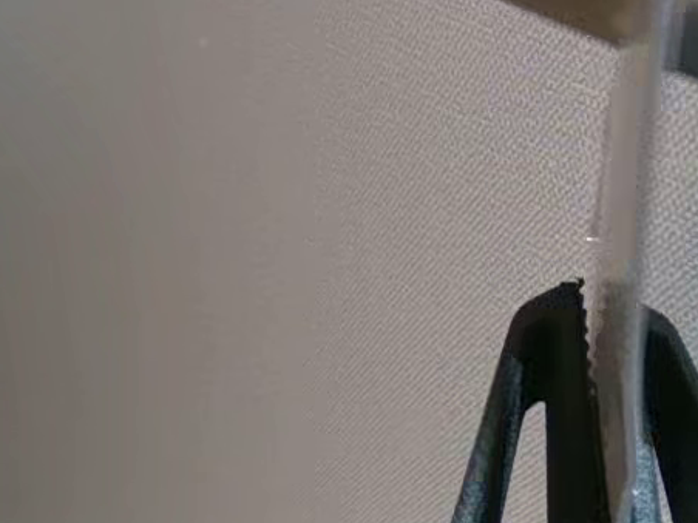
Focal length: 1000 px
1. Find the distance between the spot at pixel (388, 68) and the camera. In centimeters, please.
24.9 cm
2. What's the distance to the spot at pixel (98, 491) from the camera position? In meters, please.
0.513 m
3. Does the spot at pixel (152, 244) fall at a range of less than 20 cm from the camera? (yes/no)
no
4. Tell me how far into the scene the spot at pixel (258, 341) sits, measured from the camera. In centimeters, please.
33.6 cm
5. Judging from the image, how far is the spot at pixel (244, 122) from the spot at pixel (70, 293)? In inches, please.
7.7 in
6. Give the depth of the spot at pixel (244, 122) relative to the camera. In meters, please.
0.312 m
